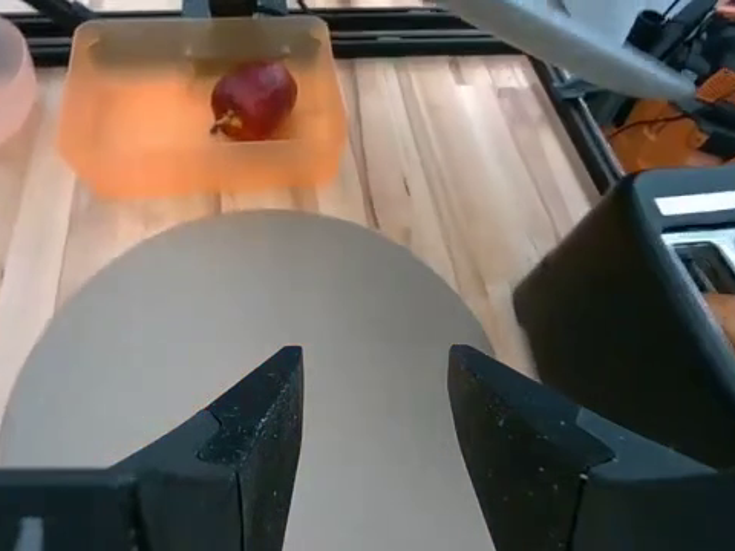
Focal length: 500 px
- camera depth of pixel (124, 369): 37 centimeters.
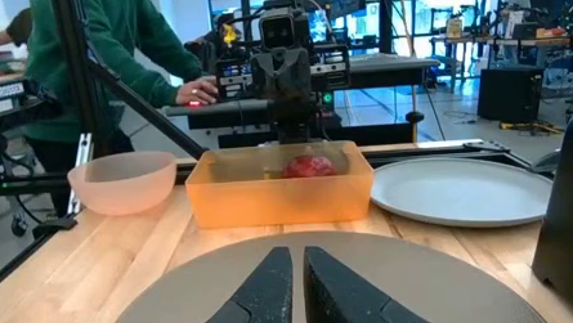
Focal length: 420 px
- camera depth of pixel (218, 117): 123 centimeters.
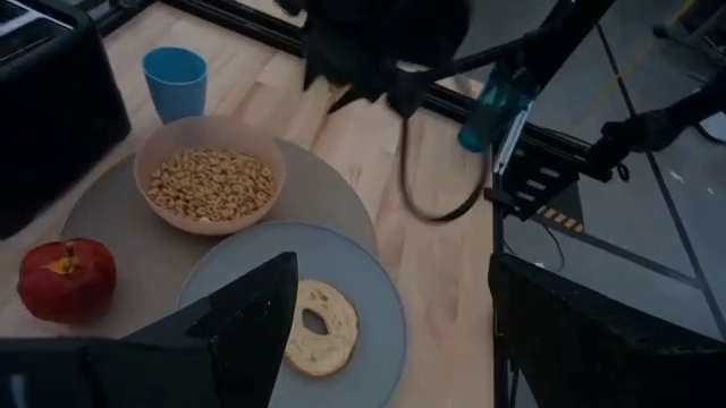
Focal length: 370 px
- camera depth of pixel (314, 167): 59 centimeters.
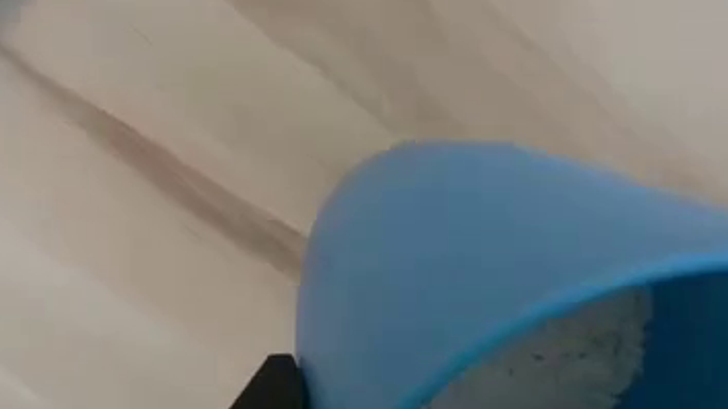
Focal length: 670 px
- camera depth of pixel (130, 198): 20 centimeters.
